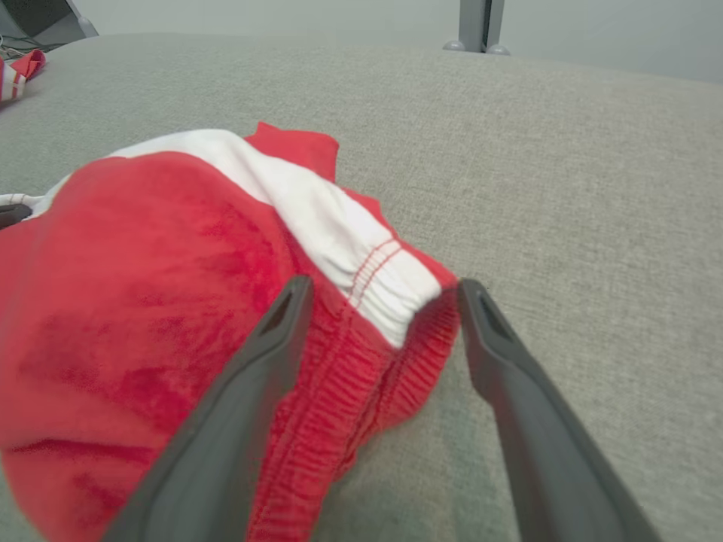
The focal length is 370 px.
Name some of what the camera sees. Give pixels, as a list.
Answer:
- puckered elastic waistband (376, 302)

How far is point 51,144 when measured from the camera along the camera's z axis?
285mm

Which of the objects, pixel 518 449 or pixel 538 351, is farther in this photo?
pixel 538 351

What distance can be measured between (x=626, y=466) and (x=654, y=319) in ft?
0.189

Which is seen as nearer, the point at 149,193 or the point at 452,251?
the point at 149,193

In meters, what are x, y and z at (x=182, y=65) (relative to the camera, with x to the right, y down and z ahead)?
(-0.165, -0.190, 0.343)

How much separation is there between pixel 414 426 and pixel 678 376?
0.097m

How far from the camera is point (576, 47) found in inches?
18.87

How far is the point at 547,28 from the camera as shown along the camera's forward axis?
1.582 feet

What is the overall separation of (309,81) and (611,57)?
446mm

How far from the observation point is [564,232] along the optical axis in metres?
0.162

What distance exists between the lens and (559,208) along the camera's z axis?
171 mm

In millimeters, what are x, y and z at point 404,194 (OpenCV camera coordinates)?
(22, -40, 191)

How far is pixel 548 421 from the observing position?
6.5 centimetres

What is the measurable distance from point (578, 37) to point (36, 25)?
2.191 meters

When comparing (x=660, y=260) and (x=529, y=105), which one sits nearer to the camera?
(x=660, y=260)

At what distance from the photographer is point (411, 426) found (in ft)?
0.425

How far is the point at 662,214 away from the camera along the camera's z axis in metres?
0.160
